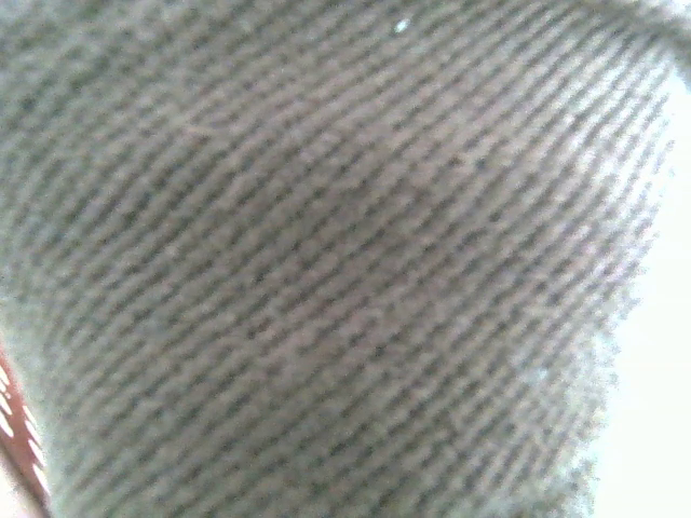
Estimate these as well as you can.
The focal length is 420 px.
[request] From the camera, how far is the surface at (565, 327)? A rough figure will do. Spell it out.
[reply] Six centimetres.
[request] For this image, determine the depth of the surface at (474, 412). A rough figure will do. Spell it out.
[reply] Six centimetres.
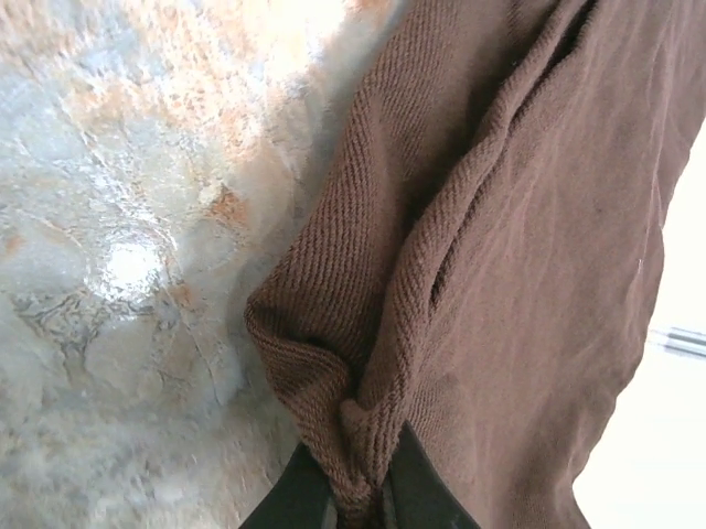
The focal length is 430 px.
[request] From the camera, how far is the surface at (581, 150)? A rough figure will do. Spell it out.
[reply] Eighteen centimetres.
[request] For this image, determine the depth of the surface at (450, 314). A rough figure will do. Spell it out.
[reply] Thirteen centimetres.
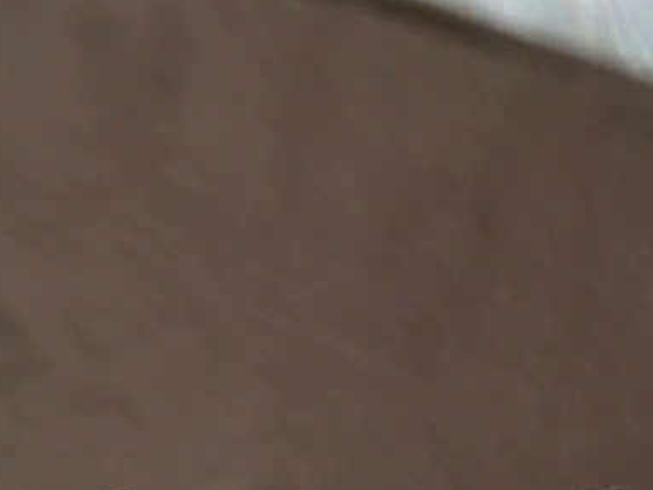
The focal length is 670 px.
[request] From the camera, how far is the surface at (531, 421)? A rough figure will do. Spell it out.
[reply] Nineteen centimetres.
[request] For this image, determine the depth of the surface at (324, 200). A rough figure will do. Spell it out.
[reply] Twenty-two centimetres.
